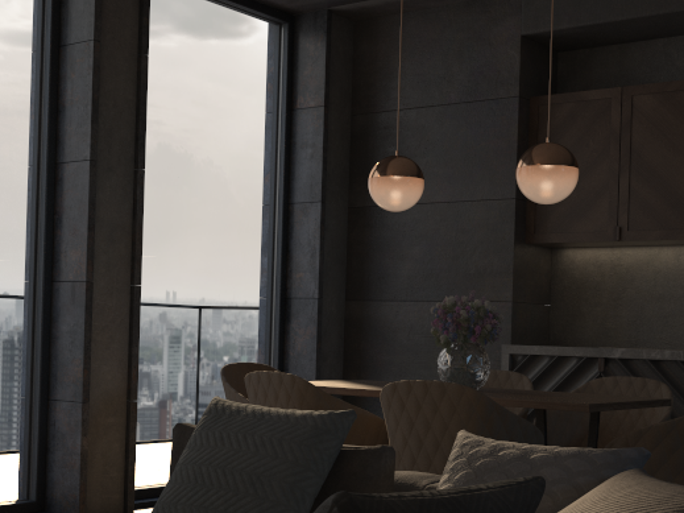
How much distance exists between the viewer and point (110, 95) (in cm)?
591

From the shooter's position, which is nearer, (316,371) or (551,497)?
(551,497)

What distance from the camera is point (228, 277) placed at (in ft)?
23.0

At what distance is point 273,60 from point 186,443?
4367 mm

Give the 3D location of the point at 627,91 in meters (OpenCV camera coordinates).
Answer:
(1.59, -0.91, 6.68)

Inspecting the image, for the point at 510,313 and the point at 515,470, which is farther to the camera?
the point at 510,313

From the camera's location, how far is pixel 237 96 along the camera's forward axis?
23.4 ft

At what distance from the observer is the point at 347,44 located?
7595 mm

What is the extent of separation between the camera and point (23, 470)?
5722mm

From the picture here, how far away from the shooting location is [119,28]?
5971 mm

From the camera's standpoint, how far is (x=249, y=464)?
306cm

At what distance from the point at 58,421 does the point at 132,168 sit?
53.4 inches

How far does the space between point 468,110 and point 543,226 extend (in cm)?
84

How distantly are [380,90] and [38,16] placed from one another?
7.87 feet

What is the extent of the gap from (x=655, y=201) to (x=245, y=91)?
2499 mm

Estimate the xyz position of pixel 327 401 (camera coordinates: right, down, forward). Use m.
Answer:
(-0.05, 0.52, 4.18)

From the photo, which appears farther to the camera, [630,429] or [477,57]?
[477,57]

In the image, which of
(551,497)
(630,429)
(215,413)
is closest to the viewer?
(551,497)

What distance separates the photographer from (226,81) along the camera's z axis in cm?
704

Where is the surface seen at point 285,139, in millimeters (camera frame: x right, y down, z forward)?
(-363, -739, 7428)

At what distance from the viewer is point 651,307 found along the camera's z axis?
6.86m

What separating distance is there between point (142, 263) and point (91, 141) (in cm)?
92

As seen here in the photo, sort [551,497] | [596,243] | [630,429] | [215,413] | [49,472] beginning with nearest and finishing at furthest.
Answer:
[551,497], [215,413], [630,429], [49,472], [596,243]
